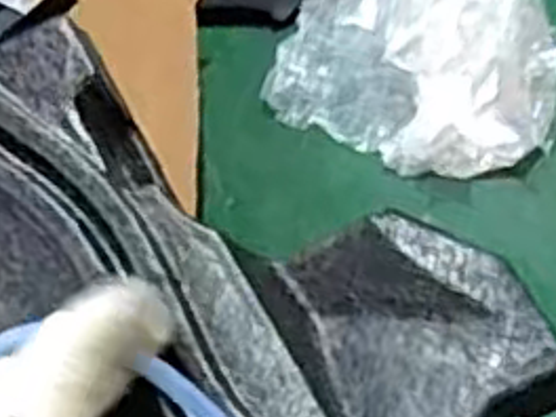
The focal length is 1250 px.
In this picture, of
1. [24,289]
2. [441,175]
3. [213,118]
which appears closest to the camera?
[24,289]

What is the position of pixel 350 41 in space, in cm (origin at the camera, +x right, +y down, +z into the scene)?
(9.2, -21.2, 158.4)

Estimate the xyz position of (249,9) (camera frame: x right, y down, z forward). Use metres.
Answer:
(-0.037, -0.267, 1.693)

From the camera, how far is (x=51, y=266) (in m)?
0.49

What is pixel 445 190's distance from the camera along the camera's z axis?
4.596 ft

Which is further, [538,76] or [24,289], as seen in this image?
[538,76]

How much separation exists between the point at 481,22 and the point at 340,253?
931 mm

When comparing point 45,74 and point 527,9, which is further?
point 527,9

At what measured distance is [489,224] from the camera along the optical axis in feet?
4.43

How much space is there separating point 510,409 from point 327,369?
7.0cm

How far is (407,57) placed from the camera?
4.513 feet

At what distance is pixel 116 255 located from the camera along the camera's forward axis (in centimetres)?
48.2

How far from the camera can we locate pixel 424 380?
1.506ft

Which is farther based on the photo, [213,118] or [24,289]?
[213,118]

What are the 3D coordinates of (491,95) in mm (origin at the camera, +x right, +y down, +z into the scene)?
(238, -125, 1379)

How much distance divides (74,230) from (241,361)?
8.3 cm

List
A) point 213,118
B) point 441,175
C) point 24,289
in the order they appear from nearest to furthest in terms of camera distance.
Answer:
point 24,289, point 441,175, point 213,118

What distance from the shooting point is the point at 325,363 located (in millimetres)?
470

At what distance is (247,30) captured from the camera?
5.481ft

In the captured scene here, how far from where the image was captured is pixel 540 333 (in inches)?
18.10

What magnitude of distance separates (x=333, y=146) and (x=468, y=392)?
3.485 feet

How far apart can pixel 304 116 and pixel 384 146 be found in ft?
0.46

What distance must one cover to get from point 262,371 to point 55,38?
166mm
